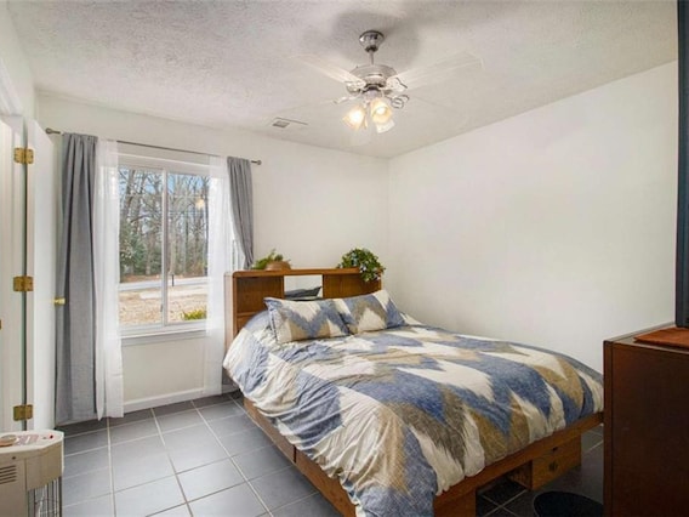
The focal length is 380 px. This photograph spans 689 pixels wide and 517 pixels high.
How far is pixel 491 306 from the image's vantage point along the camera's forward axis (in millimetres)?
3632

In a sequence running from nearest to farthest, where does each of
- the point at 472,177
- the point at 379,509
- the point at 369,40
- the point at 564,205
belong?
1. the point at 379,509
2. the point at 369,40
3. the point at 564,205
4. the point at 472,177

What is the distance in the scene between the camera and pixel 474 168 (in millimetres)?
3779

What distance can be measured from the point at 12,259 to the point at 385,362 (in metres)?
2.28

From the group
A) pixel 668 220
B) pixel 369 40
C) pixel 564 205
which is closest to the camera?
pixel 369 40

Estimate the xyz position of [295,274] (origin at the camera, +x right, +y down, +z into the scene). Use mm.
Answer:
(-479, 160, 3642)

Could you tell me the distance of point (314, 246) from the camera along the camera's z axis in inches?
167

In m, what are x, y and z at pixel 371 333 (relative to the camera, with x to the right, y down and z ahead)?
(0.23, 0.64, 3.22)

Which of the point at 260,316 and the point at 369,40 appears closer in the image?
the point at 369,40

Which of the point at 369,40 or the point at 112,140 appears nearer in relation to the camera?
the point at 369,40

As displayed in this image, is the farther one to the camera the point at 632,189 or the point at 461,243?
the point at 461,243

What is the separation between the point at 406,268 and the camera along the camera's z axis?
4.61 metres

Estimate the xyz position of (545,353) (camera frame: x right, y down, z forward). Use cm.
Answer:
(130, 62, 245)

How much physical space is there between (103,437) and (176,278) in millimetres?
1393

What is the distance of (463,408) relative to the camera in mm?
1779

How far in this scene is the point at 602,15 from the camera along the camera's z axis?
6.58ft

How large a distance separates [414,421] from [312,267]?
2741mm

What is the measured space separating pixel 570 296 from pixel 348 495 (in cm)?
242

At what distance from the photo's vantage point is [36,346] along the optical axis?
2286 millimetres

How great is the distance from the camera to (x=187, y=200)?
141 inches

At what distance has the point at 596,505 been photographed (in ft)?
6.10

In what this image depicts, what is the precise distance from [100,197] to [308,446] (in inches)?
101

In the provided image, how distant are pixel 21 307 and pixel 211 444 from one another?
1.49m
